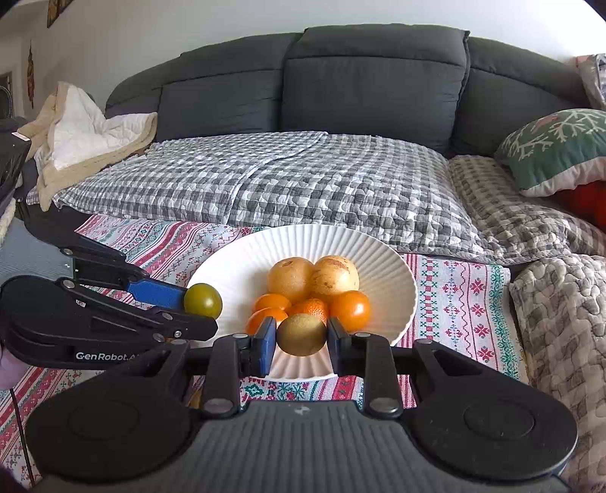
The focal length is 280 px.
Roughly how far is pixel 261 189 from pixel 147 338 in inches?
13.43

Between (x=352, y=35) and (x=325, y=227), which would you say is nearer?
(x=325, y=227)

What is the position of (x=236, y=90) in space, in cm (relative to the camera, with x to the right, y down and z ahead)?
(-23.3, -60.3, 87.4)

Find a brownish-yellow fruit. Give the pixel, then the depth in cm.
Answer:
(302,334), 13.5 cm

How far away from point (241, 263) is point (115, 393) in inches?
10.17

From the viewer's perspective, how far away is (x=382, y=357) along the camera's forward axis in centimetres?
8.1

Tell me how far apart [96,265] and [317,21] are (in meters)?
1.200

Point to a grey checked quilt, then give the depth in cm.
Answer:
(284, 182), 42.6 cm

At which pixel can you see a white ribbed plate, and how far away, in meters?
[379, 258], 0.285 meters

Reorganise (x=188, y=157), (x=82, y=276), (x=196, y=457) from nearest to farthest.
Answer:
1. (x=196, y=457)
2. (x=82, y=276)
3. (x=188, y=157)

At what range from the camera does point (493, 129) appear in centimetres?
58.5

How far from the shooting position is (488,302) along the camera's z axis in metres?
0.253

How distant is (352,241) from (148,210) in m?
0.384

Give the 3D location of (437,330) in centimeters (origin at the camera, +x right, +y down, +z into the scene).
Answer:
(12.8, 6.8, 23.6)

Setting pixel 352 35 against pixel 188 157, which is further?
pixel 352 35

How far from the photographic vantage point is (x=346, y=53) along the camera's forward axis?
702 millimetres

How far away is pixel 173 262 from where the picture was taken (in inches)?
13.82

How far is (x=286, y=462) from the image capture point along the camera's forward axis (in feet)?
0.133

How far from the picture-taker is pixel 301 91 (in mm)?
794

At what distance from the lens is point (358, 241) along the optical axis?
1.023 ft
